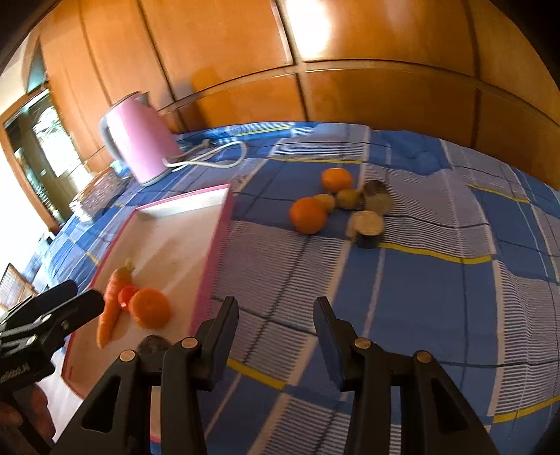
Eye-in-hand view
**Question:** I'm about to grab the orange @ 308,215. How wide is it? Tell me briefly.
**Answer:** The estimated width of the orange @ 308,215 is 3.6 cm.

